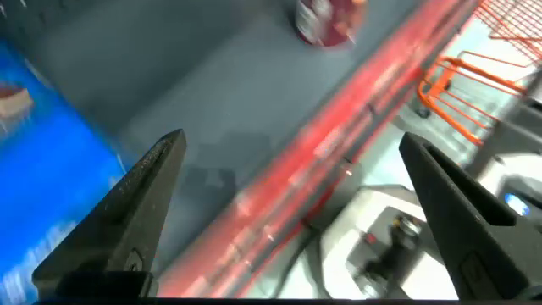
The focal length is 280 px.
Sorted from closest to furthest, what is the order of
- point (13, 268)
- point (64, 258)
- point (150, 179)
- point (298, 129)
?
1. point (64, 258)
2. point (150, 179)
3. point (13, 268)
4. point (298, 129)

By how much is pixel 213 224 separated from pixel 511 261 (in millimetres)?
203

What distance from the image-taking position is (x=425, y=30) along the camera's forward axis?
31.9cm

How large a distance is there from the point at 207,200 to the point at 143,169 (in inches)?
5.82

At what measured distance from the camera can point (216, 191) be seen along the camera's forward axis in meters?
0.24

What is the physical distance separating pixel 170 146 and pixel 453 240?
4.20 inches

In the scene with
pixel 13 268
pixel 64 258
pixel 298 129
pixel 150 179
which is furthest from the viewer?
pixel 298 129

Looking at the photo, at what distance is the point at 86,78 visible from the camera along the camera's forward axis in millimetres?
284

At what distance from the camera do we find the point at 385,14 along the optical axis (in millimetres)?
306

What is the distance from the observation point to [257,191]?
0.25 meters

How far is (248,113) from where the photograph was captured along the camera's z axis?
0.876ft

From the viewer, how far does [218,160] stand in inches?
9.91

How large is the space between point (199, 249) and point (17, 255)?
116 mm

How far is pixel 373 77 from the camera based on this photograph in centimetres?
28.5

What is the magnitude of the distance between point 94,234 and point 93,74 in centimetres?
27.4

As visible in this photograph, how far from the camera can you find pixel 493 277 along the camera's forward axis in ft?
0.24

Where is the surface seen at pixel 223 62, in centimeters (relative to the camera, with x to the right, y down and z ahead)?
(-5.0, -9.7, 28.7)

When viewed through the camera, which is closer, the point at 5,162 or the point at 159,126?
the point at 5,162

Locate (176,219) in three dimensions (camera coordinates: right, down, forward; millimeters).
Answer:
(-81, 54, 236)

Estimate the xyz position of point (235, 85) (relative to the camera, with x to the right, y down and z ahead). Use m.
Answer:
(-0.035, -0.070, 0.277)

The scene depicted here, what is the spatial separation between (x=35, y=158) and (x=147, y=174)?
113mm

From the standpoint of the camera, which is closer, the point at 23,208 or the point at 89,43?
the point at 23,208
